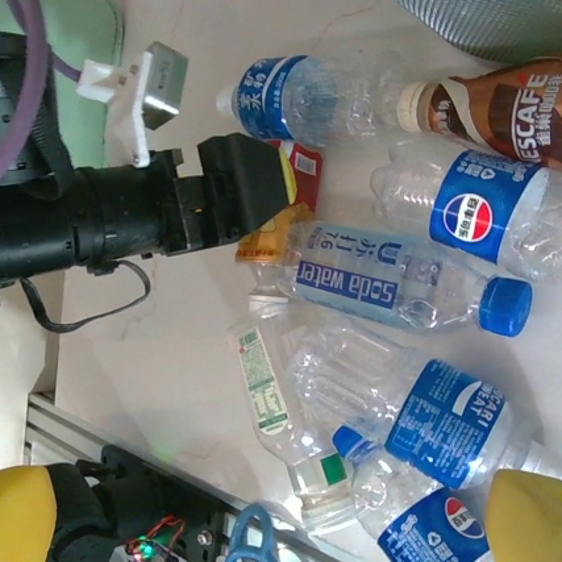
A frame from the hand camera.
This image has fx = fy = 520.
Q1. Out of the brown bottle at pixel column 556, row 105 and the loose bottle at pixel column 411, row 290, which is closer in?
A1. The brown bottle.

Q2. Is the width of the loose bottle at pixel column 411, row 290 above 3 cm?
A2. Yep.

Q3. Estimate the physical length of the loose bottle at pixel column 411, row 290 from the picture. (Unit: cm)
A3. 15.5 cm.

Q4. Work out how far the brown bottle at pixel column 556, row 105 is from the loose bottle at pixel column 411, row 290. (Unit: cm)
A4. 11.7 cm.

